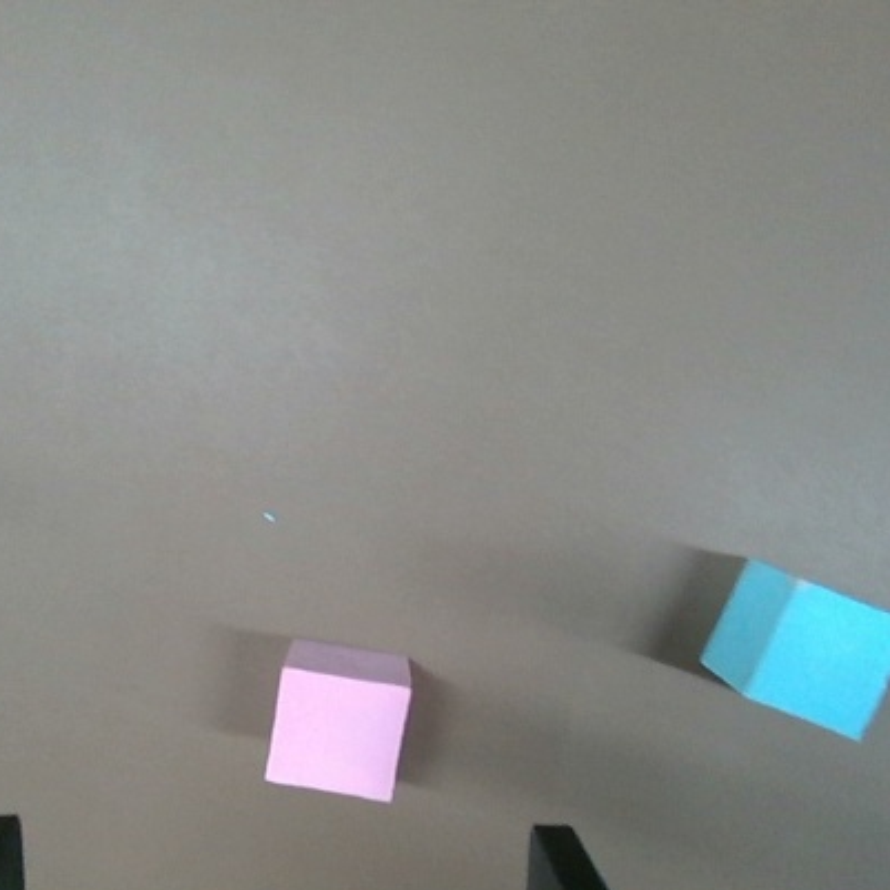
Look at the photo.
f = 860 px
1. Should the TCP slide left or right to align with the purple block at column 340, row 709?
Right.
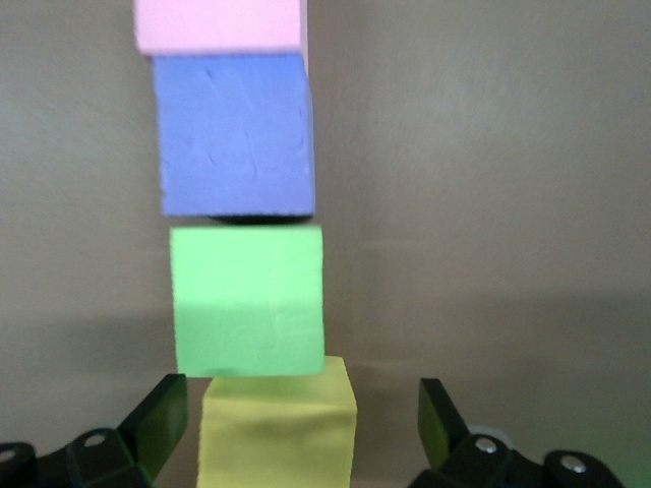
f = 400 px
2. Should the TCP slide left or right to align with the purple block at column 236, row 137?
Left.
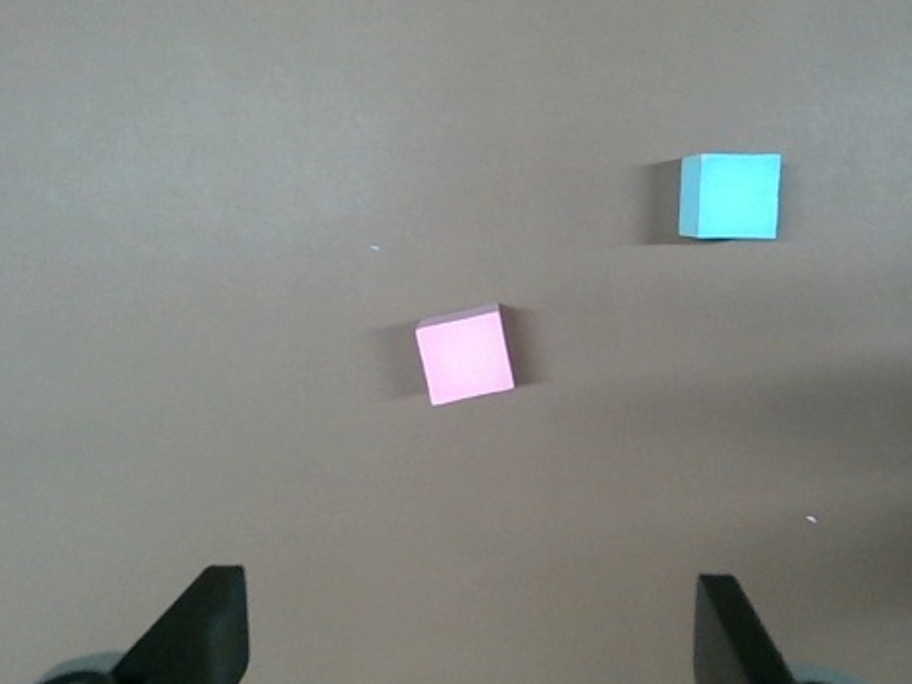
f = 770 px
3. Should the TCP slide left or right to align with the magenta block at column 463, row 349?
Left.
